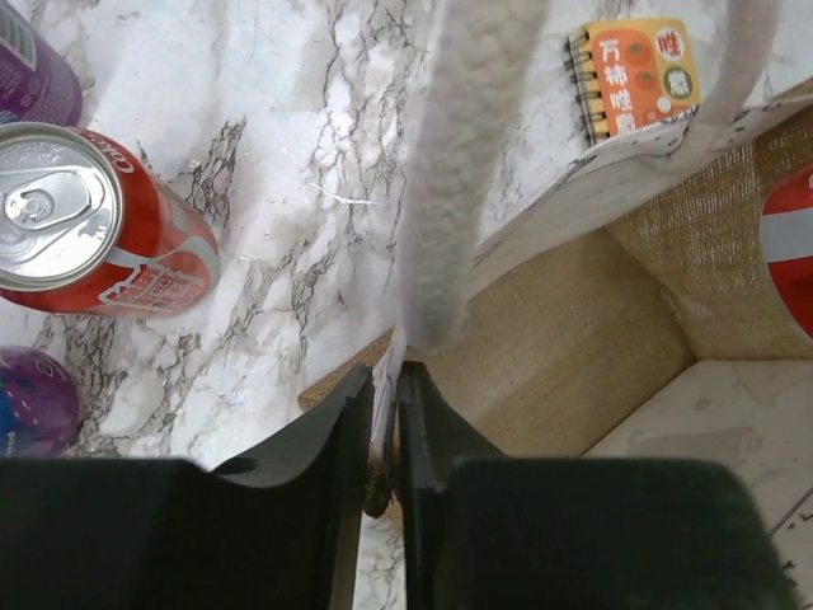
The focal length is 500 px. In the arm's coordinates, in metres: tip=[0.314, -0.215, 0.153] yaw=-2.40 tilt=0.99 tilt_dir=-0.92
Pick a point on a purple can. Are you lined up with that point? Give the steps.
Purple can: at (38, 390)
Spot straight below the gripper: (364, 369)
Offset right in the image ≈ -0.148 m
Offset up in the image ≈ -0.008 m
Image right, in the arm's axes = (cos(yaw), sin(yaw)) = (cos(-2.40), sin(-2.40)) = (-0.737, -0.675)
Image up, in the arm's axes = (-sin(yaw), cos(yaw)) = (0.675, -0.737)
Move = offset right × image right + offset up × image up = -0.148 × (-0.737, -0.675) + (-0.008) × (0.675, -0.737) = (0.104, 0.106) m
New position = tip + move = (0.314, -0.215) + (0.104, 0.106) = (0.418, -0.109) m
Distance to move = √(0.104² + 0.106²) = 0.148 m
Lined up (within 0.02 m)? 0.148 ≥ 0.02, so no
